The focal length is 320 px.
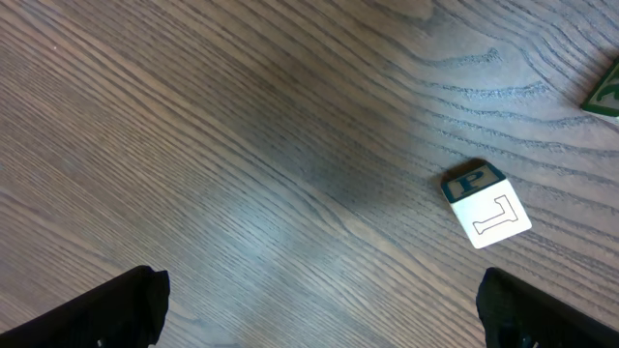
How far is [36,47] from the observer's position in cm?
21.3

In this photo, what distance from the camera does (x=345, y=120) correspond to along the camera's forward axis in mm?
188

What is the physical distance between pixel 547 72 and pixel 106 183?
295mm

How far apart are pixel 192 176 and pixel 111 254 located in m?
0.12

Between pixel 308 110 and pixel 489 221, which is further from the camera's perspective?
pixel 308 110

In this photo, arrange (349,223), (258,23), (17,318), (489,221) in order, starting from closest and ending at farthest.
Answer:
(489,221), (258,23), (349,223), (17,318)

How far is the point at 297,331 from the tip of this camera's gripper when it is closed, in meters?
0.18

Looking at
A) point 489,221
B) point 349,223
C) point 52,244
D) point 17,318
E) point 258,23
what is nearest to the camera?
point 489,221

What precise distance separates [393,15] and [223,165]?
13.8cm

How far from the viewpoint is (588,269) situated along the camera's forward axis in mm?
188

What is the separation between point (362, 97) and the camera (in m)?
0.18

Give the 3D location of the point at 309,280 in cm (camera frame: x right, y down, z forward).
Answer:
(-0.1, 7.8, 23.1)

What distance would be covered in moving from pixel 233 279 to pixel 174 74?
6.10 inches

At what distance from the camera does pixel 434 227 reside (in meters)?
0.20

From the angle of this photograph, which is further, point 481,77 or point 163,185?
point 163,185

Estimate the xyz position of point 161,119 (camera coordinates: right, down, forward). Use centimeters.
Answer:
(-10.1, -3.8, 21.2)

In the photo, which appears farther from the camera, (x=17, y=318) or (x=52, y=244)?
(x=17, y=318)

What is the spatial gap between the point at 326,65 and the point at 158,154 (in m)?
0.13

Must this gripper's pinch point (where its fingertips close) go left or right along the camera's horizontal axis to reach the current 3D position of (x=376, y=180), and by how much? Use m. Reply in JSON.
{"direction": "right", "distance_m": 0.042}

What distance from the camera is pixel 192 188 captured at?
0.23 m

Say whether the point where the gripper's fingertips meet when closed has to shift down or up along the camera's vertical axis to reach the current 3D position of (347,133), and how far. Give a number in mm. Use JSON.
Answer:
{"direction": "up", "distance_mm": 58}

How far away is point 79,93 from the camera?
0.22 metres

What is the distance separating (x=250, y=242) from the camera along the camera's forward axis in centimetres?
23.0

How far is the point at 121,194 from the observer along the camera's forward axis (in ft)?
0.79

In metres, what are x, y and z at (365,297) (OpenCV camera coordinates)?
(0.039, 0.088, 0.226)

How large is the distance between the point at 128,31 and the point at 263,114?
0.331ft

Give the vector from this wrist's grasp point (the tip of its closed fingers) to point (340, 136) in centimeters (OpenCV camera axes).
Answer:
(1.9, -5.7, 9.7)
